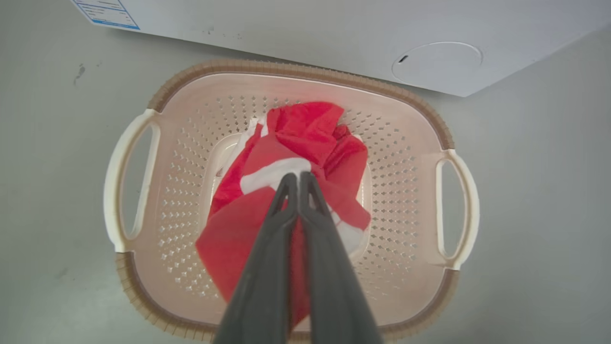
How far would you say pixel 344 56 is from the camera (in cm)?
34.2

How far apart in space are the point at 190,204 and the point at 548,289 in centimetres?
62.5

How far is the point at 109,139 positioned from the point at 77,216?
0.117 m

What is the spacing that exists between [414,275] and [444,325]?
0.207 metres

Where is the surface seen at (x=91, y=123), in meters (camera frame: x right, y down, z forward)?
(-0.317, -0.064, 0.342)

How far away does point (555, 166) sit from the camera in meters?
0.445

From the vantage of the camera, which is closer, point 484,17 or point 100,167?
point 484,17

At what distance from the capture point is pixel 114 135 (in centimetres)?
34.2

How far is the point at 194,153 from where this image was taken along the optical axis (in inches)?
11.56

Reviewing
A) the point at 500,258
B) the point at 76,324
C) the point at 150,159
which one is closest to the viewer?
the point at 150,159

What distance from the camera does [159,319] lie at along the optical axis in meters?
0.176

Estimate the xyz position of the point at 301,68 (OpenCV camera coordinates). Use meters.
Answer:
(-0.002, -0.097, 0.233)

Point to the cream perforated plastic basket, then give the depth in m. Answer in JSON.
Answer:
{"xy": [294, 70], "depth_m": 0.232}

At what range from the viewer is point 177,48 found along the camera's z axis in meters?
0.372

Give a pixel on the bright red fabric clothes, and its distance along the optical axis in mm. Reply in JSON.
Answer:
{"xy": [306, 129], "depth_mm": 259}

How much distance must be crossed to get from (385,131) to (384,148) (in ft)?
0.104

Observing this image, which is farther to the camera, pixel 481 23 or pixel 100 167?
pixel 100 167

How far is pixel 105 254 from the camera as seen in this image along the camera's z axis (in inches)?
12.36

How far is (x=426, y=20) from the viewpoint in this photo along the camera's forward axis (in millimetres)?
257
